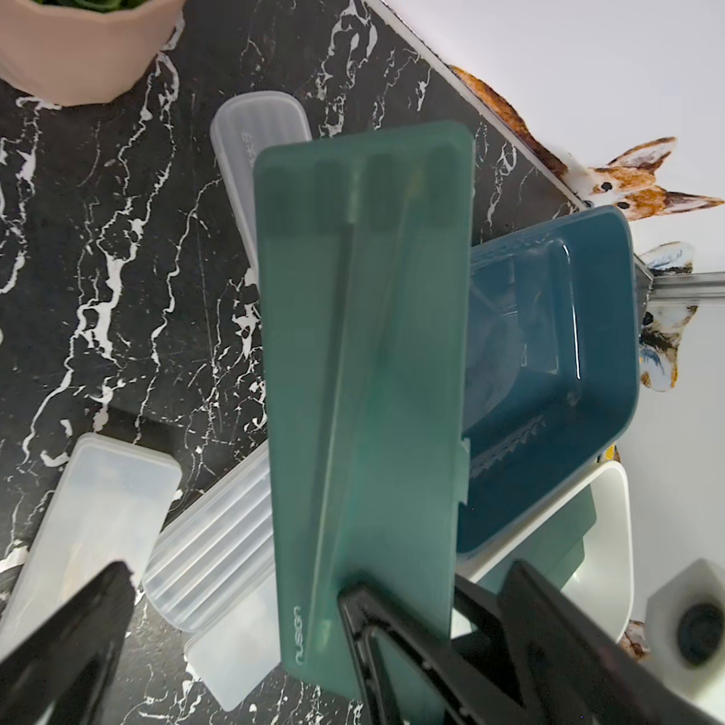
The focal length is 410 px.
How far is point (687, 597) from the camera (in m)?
0.123
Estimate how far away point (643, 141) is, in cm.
43.2
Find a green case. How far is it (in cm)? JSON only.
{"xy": [363, 202], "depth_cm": 11.2}
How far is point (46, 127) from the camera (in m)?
0.245
